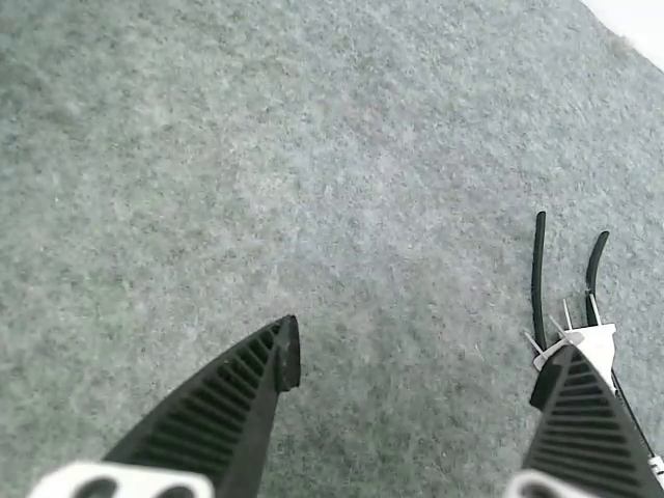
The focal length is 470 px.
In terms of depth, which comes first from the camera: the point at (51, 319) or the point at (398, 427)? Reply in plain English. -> For the point at (51, 319) versus the point at (398, 427), closer to the camera is the point at (51, 319).
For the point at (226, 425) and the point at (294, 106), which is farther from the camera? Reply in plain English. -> In this photo, of the point at (226, 425) and the point at (294, 106), the more distant one is the point at (294, 106).
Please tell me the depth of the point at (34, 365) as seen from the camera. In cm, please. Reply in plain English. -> The point at (34, 365) appears at a camera distance of 14.0 centimetres.
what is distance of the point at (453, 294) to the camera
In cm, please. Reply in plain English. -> The point at (453, 294) lies at roughly 20.4 centimetres from the camera.
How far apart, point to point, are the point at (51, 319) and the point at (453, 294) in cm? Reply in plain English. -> The point at (453, 294) lies at a distance from the point at (51, 319) of about 15.1 centimetres.
